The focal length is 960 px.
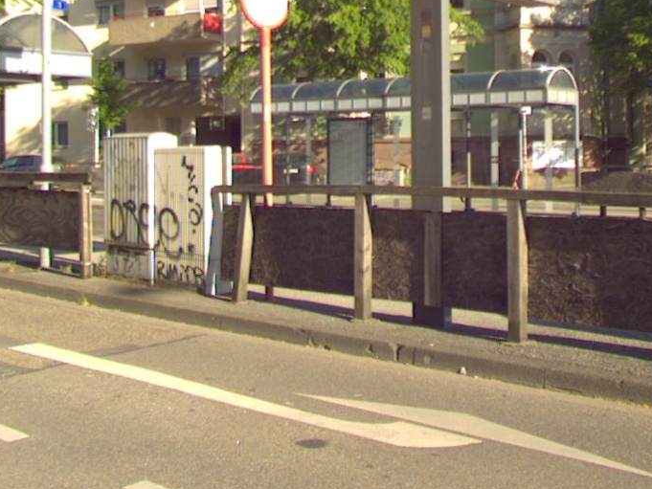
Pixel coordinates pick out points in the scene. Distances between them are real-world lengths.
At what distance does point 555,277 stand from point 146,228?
443cm

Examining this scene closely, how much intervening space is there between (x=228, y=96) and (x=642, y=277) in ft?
119

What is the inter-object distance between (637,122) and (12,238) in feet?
110

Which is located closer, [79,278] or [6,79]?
[79,278]

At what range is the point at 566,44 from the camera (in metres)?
33.8

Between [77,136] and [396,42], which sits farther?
[77,136]

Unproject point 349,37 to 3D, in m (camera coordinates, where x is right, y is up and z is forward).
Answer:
(0.75, 6.33, 29.61)

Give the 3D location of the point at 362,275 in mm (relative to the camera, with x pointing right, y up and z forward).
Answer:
(285, -221, 7419)

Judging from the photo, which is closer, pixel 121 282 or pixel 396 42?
pixel 121 282

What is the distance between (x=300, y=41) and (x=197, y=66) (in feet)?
31.6

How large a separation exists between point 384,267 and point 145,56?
37844mm

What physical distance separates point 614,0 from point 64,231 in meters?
27.4

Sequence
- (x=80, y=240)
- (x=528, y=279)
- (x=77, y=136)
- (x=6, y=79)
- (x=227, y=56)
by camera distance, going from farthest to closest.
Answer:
(x=77, y=136) → (x=227, y=56) → (x=6, y=79) → (x=80, y=240) → (x=528, y=279)

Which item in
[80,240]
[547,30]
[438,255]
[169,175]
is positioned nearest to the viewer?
[438,255]

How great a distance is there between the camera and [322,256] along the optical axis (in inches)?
308

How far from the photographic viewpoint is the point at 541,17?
33.6 m

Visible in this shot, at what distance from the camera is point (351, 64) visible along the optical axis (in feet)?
106

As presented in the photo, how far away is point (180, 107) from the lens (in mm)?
40525

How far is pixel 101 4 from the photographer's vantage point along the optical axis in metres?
44.3

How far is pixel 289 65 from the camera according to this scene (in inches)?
1385

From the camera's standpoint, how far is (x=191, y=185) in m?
8.90

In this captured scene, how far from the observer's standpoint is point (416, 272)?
7.15m

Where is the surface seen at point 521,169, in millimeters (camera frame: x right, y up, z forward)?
(4136, 1543, 19975)
